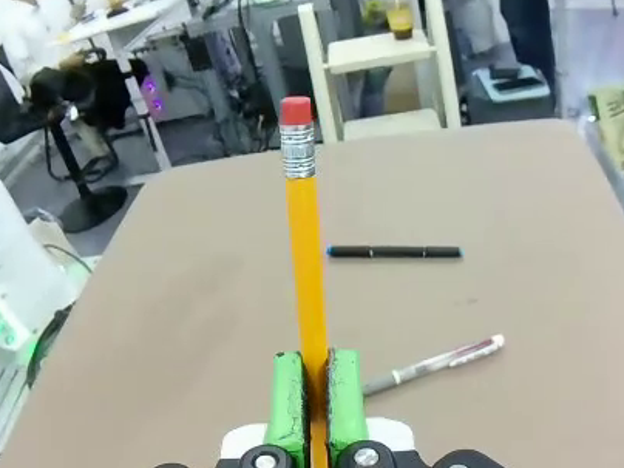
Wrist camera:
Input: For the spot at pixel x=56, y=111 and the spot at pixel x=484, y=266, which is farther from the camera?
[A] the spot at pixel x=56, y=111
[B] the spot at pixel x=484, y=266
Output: [A]
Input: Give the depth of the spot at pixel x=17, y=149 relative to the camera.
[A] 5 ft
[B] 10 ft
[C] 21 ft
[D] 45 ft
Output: [B]
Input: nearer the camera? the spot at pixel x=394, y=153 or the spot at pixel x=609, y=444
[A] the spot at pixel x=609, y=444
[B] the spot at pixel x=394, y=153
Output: [A]
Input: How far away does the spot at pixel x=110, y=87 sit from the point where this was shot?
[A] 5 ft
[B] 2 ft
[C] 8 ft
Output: [C]
